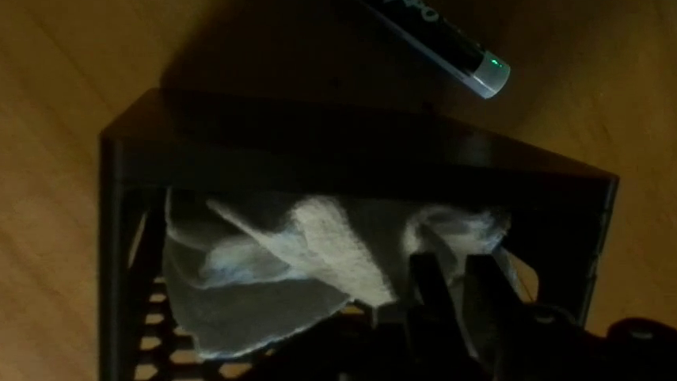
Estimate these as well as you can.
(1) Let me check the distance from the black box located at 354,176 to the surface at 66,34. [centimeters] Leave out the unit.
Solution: 16.6
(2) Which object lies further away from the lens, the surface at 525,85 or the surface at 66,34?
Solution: surface at 525,85
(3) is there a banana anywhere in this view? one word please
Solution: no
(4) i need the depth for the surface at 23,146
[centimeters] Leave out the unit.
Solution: 25.0
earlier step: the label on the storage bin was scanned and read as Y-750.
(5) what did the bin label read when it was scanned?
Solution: it read Y-750
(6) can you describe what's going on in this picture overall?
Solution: a dark container with holes in its bottom sits on a wooden surface, with a crumpled pale cloth inside it. a dark marker-like object with a lighter end lies just outside the container, and the black gripper reaches in from the bottom edge.
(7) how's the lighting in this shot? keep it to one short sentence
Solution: it's pretty dim, with heavy shadows over much of the scene.
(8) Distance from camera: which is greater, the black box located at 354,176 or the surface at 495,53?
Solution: surface at 495,53
